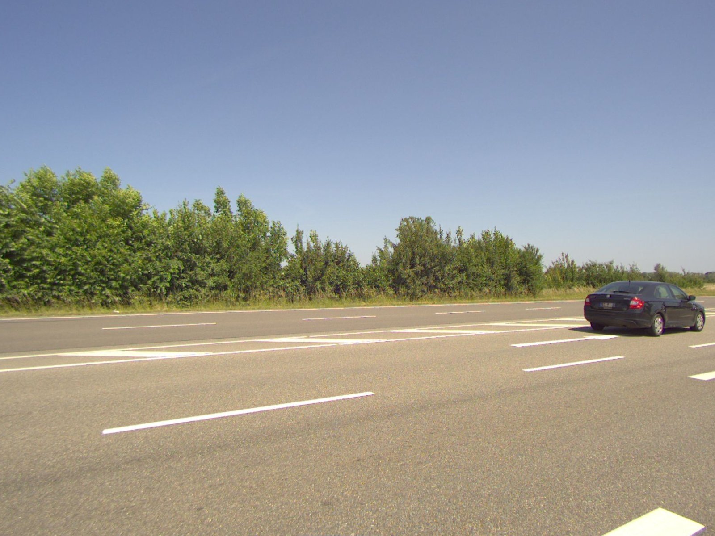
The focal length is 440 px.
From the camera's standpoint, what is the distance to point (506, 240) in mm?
32196

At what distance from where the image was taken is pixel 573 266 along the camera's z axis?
1697 inches

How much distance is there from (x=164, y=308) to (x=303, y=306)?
5297 millimetres

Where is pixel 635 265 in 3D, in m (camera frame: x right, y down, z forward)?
(27.22, -0.22, 44.62)

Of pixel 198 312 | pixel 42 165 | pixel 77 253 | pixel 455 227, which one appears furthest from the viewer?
pixel 455 227

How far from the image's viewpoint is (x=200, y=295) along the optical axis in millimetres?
19478

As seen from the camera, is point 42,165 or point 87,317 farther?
point 42,165

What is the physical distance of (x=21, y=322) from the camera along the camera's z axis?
11293mm

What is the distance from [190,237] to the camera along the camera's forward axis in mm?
20346

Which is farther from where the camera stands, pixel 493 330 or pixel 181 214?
pixel 181 214

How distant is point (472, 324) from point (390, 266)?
14542mm

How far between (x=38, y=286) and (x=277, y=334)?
39.0ft

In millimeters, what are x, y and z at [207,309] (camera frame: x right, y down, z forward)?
(-5488, 1469, 15775)

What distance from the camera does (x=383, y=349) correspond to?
869 centimetres

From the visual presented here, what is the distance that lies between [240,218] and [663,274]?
1864 inches

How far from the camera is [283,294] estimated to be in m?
23.2

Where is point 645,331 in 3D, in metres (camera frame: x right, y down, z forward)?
(7.66, 1.62, 12.13)

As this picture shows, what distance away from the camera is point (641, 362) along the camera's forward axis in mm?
7958

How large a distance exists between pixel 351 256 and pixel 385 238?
374 cm

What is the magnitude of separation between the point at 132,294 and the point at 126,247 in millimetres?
1962

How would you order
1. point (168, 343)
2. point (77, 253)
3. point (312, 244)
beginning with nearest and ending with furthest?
point (168, 343) < point (77, 253) < point (312, 244)

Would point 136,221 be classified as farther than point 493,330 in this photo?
Yes

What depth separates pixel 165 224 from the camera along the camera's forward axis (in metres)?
20.3
